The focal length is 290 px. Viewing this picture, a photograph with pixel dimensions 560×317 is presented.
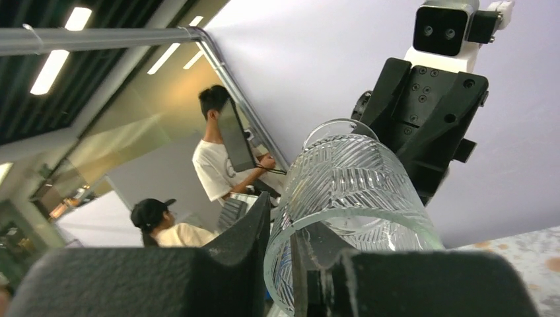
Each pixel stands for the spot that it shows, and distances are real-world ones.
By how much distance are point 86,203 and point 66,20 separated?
1.639 metres

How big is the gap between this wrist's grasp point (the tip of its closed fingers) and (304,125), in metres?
0.742

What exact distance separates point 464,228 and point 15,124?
3.984m

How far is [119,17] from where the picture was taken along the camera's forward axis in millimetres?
2354

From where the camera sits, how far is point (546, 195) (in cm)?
68.2

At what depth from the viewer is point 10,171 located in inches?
154.25

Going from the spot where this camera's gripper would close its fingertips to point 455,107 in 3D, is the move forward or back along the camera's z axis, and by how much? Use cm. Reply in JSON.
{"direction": "forward", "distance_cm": 6.6}

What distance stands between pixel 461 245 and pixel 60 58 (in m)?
3.170

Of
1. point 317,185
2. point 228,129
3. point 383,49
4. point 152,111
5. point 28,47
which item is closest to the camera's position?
point 317,185

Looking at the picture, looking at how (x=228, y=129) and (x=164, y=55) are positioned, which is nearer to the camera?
(x=228, y=129)

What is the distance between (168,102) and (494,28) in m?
3.259

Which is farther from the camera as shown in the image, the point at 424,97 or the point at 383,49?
the point at 383,49

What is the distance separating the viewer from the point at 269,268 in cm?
11.1

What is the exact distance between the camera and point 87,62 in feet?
9.096

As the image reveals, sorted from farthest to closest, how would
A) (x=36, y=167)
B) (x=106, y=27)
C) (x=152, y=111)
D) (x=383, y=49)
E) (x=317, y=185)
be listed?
(x=36, y=167)
(x=152, y=111)
(x=106, y=27)
(x=383, y=49)
(x=317, y=185)

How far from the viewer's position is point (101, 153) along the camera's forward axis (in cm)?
391.3

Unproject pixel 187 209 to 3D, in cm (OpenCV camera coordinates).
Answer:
(-78.1, 38.6, 233.0)

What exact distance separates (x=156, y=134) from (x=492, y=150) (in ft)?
11.019

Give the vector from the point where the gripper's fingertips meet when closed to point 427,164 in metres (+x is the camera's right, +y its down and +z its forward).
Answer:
(0.116, -0.016, 0.077)

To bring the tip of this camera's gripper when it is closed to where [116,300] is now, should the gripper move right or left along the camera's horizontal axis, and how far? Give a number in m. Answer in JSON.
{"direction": "left", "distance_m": 0.017}

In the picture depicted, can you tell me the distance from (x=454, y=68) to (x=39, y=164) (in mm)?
5340

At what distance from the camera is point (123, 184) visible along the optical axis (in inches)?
82.50

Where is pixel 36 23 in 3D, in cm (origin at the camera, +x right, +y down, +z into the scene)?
(-167.3, -94.1, 192.2)

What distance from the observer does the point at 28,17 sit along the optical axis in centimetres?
185.9

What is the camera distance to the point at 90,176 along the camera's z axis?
13.811ft

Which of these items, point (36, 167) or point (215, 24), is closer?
point (215, 24)

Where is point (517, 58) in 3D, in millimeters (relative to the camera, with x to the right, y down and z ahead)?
(503, -222, 605)
